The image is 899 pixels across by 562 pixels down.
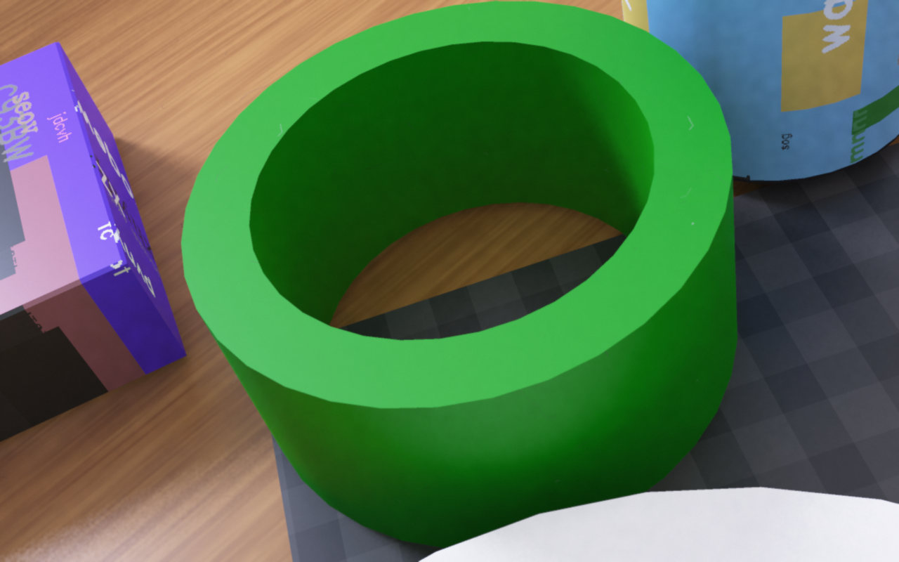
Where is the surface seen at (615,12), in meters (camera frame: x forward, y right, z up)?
(0.309, 0.045, 0.073)

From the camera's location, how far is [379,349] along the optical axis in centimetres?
18.6

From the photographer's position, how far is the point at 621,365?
182 millimetres

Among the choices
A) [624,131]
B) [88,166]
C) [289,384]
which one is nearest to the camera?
[289,384]

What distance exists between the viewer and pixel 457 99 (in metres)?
0.24

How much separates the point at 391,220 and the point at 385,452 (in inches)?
3.36

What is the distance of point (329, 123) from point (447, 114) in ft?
0.09

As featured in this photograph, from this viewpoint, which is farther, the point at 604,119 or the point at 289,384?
the point at 604,119

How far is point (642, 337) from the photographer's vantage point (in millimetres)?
181

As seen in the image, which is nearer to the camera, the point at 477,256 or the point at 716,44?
the point at 716,44

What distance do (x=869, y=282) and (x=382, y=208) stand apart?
106 millimetres

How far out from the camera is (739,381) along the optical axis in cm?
22.4

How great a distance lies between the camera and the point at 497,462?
19.0 cm

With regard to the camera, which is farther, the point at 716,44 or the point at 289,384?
the point at 716,44

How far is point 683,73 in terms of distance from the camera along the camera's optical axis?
0.701ft

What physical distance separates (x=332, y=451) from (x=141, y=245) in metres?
0.10

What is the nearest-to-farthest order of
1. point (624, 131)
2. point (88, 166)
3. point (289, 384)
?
1. point (289, 384)
2. point (624, 131)
3. point (88, 166)

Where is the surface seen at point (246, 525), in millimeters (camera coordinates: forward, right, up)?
(229, -41, -49)

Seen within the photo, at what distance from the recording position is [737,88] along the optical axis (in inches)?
9.14

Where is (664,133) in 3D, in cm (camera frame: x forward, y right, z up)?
(20.4, 3.9, 2.6)

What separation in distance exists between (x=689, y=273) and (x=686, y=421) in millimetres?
38

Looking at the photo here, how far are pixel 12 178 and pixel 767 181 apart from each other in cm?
17.1

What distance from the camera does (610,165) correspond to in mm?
240
